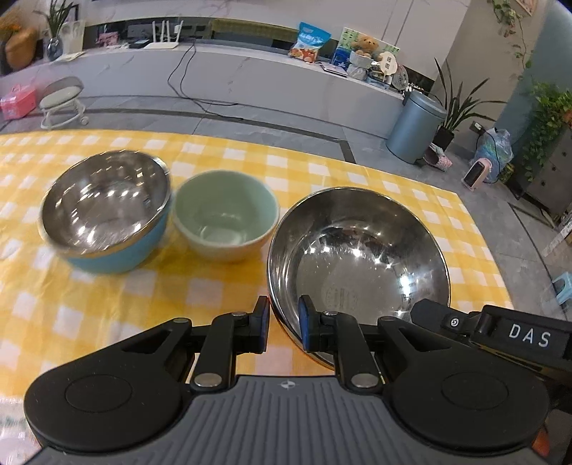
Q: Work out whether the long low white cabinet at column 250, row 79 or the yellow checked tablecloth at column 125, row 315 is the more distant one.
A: the long low white cabinet
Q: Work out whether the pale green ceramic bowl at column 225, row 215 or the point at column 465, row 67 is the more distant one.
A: the point at column 465, row 67
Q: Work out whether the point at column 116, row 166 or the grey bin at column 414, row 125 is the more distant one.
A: the grey bin at column 414, row 125
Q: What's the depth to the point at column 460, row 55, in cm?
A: approximately 122 cm
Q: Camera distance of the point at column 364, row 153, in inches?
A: approximately 53 in
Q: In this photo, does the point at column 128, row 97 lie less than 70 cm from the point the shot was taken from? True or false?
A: false
